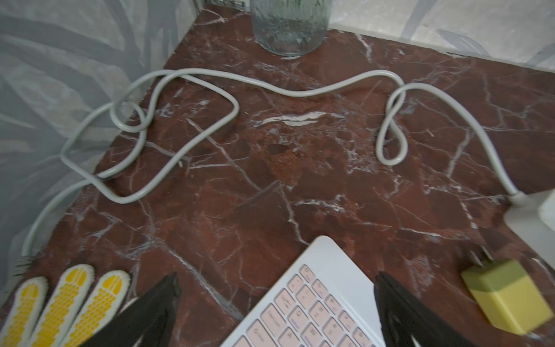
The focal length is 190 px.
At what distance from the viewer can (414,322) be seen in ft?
0.219

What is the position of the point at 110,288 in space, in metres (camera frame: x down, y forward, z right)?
(0.103, 0.185, -0.158)

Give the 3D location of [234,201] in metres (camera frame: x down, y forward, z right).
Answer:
(0.031, 0.223, -0.048)

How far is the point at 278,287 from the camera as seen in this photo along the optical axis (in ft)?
0.619

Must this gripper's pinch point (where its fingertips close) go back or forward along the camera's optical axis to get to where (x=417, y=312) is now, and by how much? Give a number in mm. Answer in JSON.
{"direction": "back", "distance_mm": 28}

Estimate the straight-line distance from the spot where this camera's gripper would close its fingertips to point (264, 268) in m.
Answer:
0.111

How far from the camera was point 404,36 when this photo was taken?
13.56 inches

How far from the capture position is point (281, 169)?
0.778ft

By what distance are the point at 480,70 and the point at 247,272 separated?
0.428 m

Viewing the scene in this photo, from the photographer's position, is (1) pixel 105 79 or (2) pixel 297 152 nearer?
(2) pixel 297 152

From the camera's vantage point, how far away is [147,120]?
25.1 centimetres

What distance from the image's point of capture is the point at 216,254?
0.664 feet

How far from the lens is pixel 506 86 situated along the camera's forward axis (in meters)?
0.284

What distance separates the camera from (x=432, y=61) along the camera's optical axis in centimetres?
30.2

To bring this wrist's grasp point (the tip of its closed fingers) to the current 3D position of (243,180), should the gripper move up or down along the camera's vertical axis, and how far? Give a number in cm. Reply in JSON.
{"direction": "up", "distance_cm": 4.2}

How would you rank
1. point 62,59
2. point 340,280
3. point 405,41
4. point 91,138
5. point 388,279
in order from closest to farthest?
point 388,279 → point 340,280 → point 62,59 → point 91,138 → point 405,41

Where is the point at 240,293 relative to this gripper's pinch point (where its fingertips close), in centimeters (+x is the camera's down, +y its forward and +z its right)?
(6.0, 9.4, -3.5)

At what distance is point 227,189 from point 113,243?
0.128m

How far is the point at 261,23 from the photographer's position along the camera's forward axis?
284mm

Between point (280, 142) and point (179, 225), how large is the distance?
0.149 meters

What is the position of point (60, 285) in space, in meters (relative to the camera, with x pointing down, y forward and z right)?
(0.102, 0.186, -0.208)

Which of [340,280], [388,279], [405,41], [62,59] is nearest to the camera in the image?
[388,279]

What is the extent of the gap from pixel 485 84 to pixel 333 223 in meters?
0.309

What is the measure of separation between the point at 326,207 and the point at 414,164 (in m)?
0.124

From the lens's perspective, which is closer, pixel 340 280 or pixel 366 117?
pixel 340 280

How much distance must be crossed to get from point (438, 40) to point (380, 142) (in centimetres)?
25.1

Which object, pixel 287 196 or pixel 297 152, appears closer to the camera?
pixel 287 196
